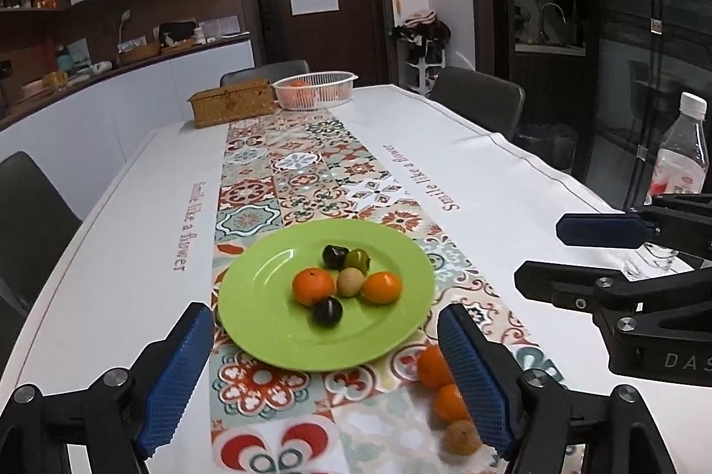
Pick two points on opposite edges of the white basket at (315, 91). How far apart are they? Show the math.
Real size ≈ 23.6 cm
Opposite edges: (277, 97), (353, 84)
Apparent size = √((353 - 277)² + (97 - 84)²) = 77 px
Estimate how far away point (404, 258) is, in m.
0.369
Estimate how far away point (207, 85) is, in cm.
181.8
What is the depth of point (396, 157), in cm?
64.8
